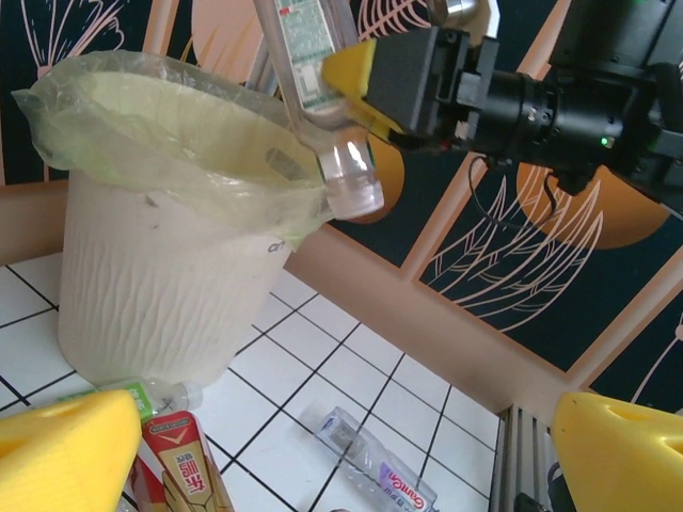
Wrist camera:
* **more distant of the point at (36, 436) / the red-label bottle at (187, 464):** The red-label bottle at (187, 464)
* **more distant of the point at (120, 280) / the point at (490, 409):** The point at (490, 409)
* **more distant of the point at (37, 234) / the point at (481, 406):** The point at (481, 406)
* **straight-line distance the point at (490, 409) to the red-label bottle at (187, 464):** 63.5 centimetres
* **the point at (410, 361) distance to camera:** 77.7 centimetres
